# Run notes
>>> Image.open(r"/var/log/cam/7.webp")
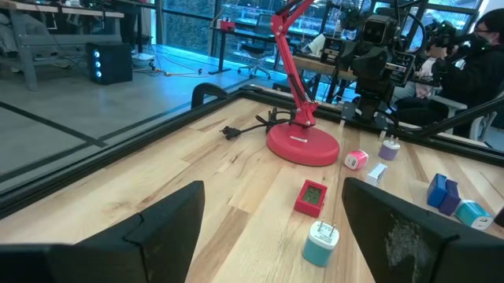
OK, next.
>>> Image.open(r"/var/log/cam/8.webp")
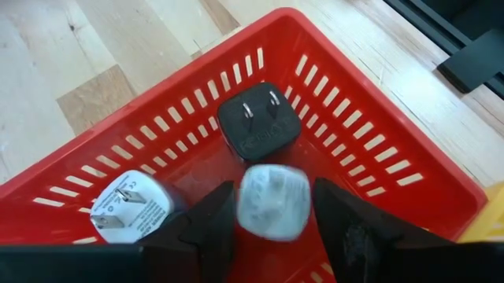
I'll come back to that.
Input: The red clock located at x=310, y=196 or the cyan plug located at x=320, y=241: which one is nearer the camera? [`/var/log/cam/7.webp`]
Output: The cyan plug is nearer the lens.
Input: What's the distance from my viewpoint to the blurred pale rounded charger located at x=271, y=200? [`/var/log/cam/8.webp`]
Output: The depth is 9.9 centimetres.
